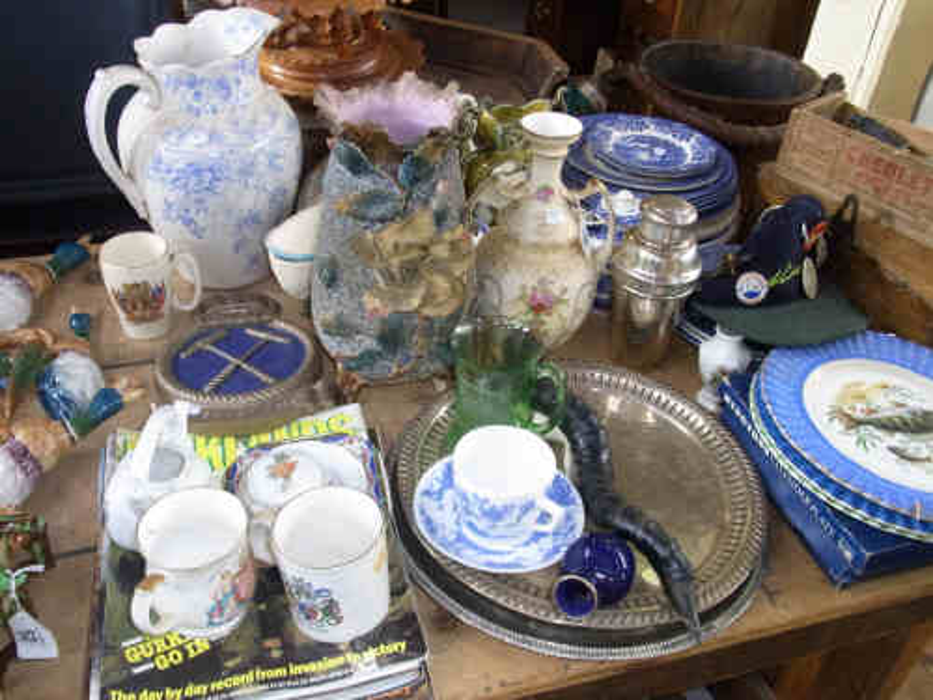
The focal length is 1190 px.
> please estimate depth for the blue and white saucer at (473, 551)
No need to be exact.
Around 4 ft.
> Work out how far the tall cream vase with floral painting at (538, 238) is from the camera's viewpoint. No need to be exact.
The camera is 4 ft from the tall cream vase with floral painting at (538, 238).
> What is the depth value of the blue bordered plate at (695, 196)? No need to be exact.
It's roughly 5 ft from the lens.
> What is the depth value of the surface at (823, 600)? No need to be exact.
4 ft.
